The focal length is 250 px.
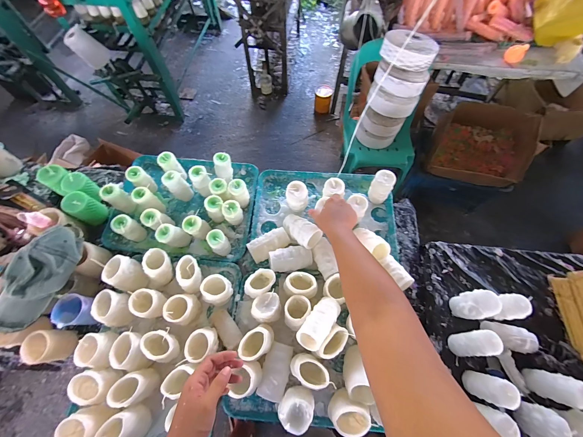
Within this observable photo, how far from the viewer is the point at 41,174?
0.743 m

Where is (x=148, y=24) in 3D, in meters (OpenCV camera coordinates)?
(-0.820, -1.116, 1.445)

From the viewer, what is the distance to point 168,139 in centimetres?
182.0

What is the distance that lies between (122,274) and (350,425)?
644mm

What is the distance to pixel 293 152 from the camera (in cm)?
179.0

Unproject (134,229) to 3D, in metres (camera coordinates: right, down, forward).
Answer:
(-0.452, 0.031, 0.725)

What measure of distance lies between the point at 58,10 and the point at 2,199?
4.010 feet

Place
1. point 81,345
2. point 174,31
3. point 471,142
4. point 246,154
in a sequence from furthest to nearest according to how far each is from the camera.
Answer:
point 174,31 → point 246,154 → point 471,142 → point 81,345

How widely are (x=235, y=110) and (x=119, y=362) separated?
180.4cm

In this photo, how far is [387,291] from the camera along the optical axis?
0.372 meters

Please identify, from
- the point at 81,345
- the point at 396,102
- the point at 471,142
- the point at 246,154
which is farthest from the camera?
the point at 246,154

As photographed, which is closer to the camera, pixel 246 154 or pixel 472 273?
pixel 472 273

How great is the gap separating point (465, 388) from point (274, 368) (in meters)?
0.430

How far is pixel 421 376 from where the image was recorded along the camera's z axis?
0.849ft

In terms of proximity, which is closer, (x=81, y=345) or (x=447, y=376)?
(x=447, y=376)

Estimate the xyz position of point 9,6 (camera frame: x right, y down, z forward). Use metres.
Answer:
(-1.717, -1.288, 1.533)

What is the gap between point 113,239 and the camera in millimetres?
768

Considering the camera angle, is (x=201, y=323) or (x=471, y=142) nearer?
(x=201, y=323)

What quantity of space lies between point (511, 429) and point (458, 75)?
6.770 ft

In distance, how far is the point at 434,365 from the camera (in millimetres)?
271

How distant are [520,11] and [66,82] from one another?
9.591 ft

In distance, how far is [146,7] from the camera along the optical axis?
4.755ft

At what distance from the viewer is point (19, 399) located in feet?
3.711
